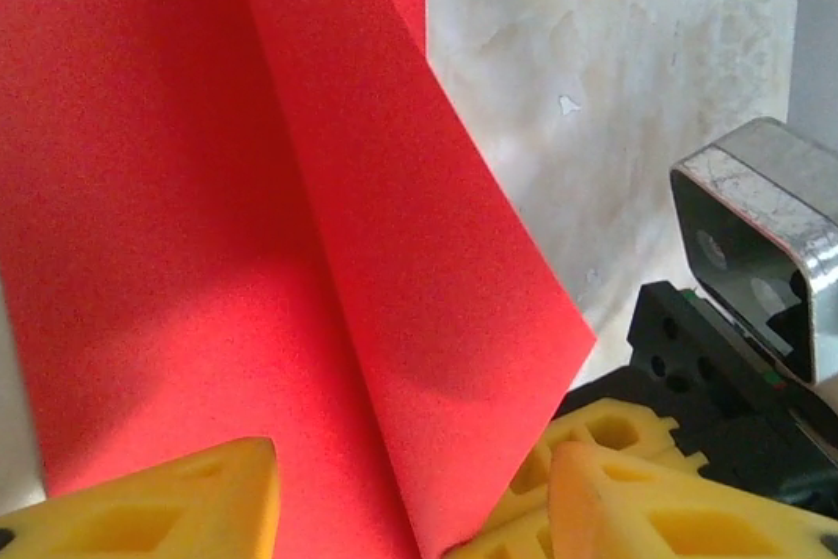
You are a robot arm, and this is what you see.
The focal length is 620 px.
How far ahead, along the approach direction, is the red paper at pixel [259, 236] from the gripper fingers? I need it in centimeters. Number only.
3.7

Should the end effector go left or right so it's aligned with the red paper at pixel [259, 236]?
left

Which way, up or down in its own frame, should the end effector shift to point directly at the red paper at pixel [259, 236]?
up

